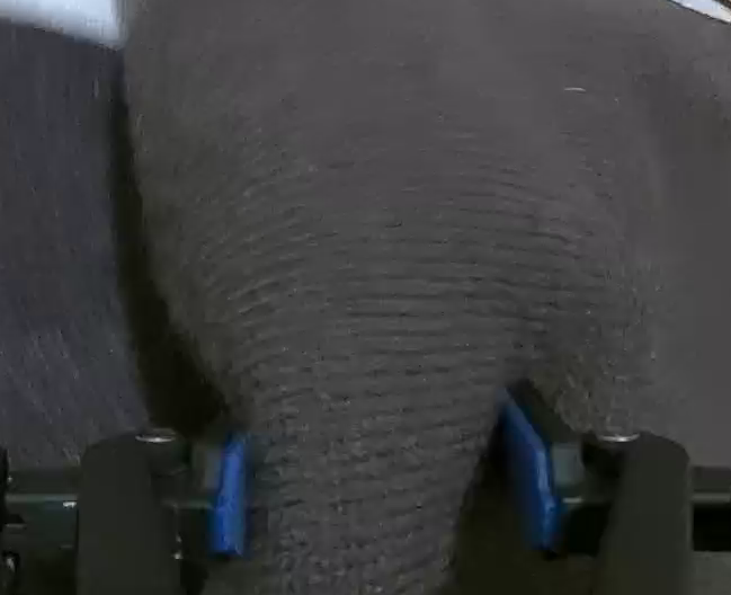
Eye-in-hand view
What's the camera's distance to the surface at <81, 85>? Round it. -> That's 9 in.
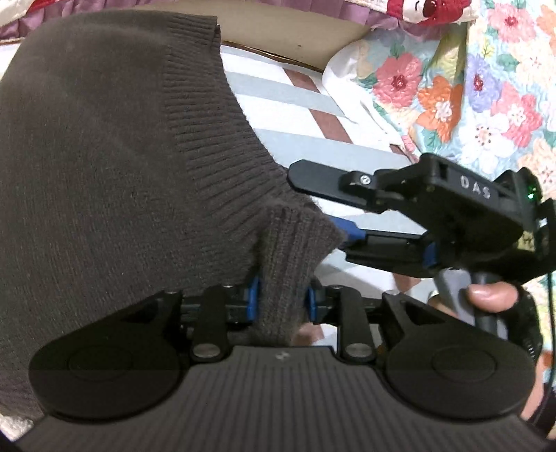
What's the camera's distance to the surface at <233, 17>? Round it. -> That's 14 in.
